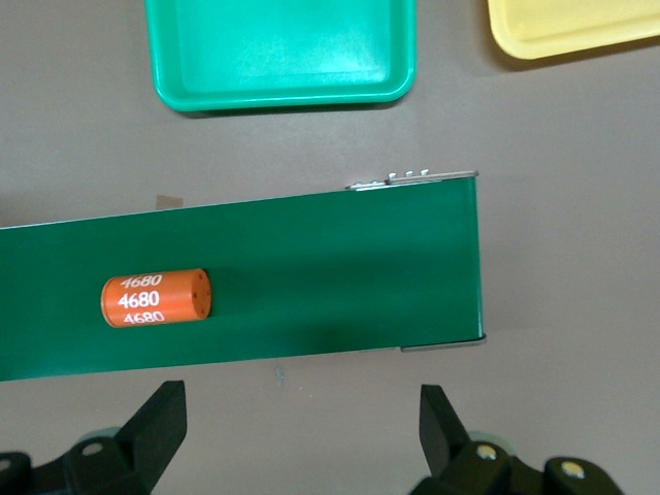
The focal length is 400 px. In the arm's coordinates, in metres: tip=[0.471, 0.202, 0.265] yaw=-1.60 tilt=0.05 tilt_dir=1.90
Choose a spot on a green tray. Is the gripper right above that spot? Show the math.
Green tray: at (228, 54)
Going straight down, the gripper lands at: (328, 286)
Gap right in the image ~ -0.101 m
Gap up in the image ~ 0.223 m
Image right, in the arm's axes = (cos(yaw), sin(yaw)) = (cos(-1.60), sin(-1.60)) = (-0.029, -1.000)
Image up, in the arm's axes = (-sin(yaw), cos(yaw)) = (1.000, -0.029)
Move = gap right * image right + gap up * image up = -0.101 * (-0.029, -1.000) + 0.223 * (1.000, -0.029) = (0.226, 0.095) m
Target = tip + move = (0.471, 0.202) + (0.226, 0.095) = (0.697, 0.297) m
Length of the move = sqrt(0.226**2 + 0.095**2) = 0.245 m
Lined up (within 0.02 m)? 0.245 >= 0.02, so no
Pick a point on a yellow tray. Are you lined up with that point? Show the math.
Yellow tray: at (530, 28)
Going straight down, the gripper lands at: (328, 286)
Gap right in the image ~ 0.197 m
Gap up in the image ~ 0.242 m
Image right, in the arm's axes = (cos(yaw), sin(yaw)) = (cos(-1.60), sin(-1.60)) = (-0.029, -1.000)
Image up, in the arm's axes = (-sin(yaw), cos(yaw)) = (1.000, -0.029)
Move = gap right * image right + gap up * image up = 0.197 * (-0.029, -1.000) + 0.242 * (1.000, -0.029) = (0.236, -0.204) m
Target = tip + move = (0.471, 0.202) + (0.236, -0.204) = (0.707, -0.002) m
Length of the move = sqrt(0.236**2 + (-0.204)**2) = 0.312 m
Lined up (within 0.02 m)? 0.312 >= 0.02, so no
